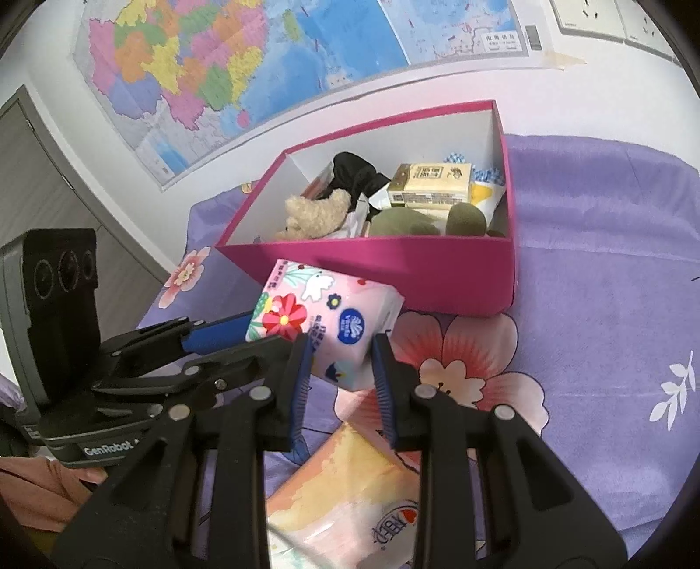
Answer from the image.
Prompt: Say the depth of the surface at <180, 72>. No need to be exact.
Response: 0.30 m

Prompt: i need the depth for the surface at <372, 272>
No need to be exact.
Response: 0.19 m

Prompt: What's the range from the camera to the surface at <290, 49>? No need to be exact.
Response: 0.24 m

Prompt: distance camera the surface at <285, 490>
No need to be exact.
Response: 0.12 m

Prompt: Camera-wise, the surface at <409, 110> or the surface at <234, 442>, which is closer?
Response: The surface at <234, 442>

